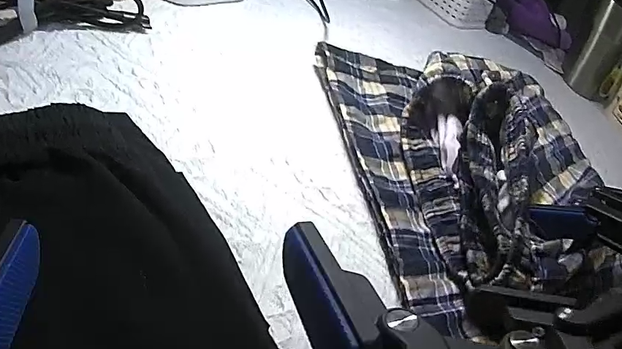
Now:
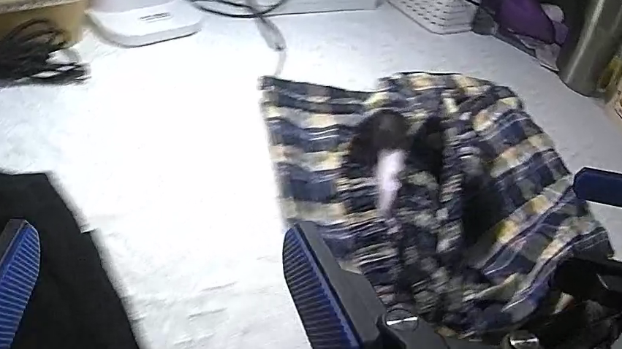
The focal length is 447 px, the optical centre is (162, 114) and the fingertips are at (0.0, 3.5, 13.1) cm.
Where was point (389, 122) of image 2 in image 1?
[444, 90]
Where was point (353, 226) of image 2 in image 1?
[417, 182]
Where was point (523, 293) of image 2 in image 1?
[570, 248]
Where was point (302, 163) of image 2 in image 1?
[364, 123]
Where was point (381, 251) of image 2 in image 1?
[446, 205]
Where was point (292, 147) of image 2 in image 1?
[354, 108]
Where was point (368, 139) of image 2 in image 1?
[425, 105]
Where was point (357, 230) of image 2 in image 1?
[422, 186]
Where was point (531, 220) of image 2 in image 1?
[560, 193]
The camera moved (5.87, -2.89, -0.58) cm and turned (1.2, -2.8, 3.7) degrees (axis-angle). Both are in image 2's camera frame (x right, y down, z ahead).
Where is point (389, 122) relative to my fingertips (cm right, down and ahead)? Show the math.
Same point in image 1: (444, 90)
Lens distortion: too large to triangulate
Depth by eye ~ 24.8 cm
Right of the camera ~ 13.9 cm
Down from the camera ~ 0.5 cm
From the fingertips = (right, down, depth) - fingertips = (13.9, 0.5, 24.8) - (0.0, 3.5, 13.1) = (13.9, -3.0, 11.7) cm
Between the fingers? no
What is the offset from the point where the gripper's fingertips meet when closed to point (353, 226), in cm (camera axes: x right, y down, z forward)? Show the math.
Same point in image 1: (417, 182)
Lens distortion: too large to triangulate
Depth by eye ~ 23.6 cm
Right of the camera ~ 11.0 cm
Down from the camera ~ 6.5 cm
From the fingertips = (right, down, depth) - fingertips = (11.0, 6.5, 23.6) - (0.0, 3.5, 13.1) = (11.0, 3.0, 10.5) cm
Between the fingers? no
